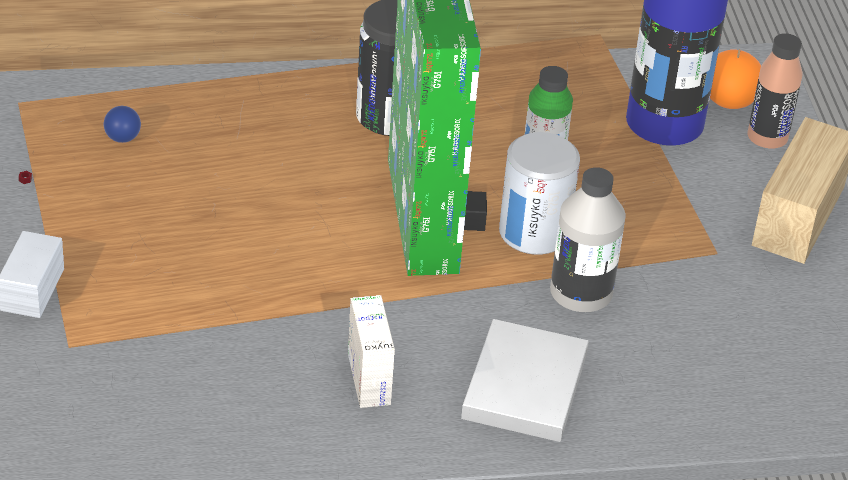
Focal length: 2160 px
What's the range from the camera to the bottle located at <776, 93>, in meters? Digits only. 2.34
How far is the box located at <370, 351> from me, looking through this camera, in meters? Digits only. 2.02
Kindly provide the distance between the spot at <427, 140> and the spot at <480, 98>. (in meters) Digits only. 0.35
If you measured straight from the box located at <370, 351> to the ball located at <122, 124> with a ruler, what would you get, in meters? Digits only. 0.46
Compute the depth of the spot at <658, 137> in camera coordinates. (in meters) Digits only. 2.38
